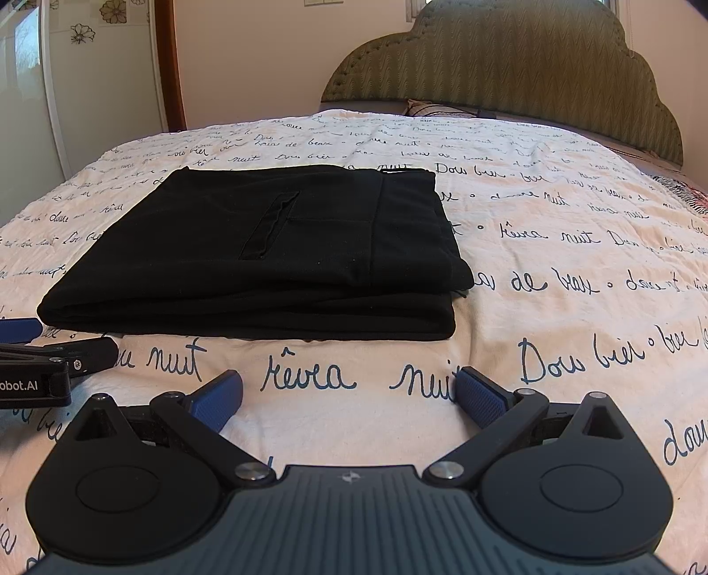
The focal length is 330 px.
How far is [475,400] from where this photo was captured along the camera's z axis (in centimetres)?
10.6

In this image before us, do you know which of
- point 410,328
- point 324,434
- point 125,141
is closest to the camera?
point 324,434

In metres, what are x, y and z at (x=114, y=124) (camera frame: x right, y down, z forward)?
(-0.996, -0.709, 0.940)

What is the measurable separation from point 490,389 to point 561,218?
8.75 inches

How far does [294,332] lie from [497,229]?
0.167 m

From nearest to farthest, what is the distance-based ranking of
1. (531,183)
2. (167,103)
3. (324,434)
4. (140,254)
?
(324,434)
(140,254)
(531,183)
(167,103)

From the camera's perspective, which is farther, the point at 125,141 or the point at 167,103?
the point at 167,103

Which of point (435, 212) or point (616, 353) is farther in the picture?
point (435, 212)

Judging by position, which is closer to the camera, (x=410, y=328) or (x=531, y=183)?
(x=410, y=328)

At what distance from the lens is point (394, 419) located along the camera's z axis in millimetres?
113

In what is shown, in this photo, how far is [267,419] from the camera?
0.114 m

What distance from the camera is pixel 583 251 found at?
0.662 feet

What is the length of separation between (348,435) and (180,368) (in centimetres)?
8.5

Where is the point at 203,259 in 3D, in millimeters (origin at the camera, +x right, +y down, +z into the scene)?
(-85, -21, 168)

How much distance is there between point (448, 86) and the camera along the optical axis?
1.170 metres

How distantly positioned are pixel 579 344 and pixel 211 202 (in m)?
0.259

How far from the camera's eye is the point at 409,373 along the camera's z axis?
132 millimetres

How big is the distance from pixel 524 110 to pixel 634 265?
1406 mm

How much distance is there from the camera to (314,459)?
10.2cm

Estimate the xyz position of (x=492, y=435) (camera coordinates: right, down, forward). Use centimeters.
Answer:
(3.1, 3.2, 6.7)

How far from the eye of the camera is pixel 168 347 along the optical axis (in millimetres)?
142

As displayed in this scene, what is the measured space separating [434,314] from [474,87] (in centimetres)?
145.0

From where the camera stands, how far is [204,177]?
0.283 m
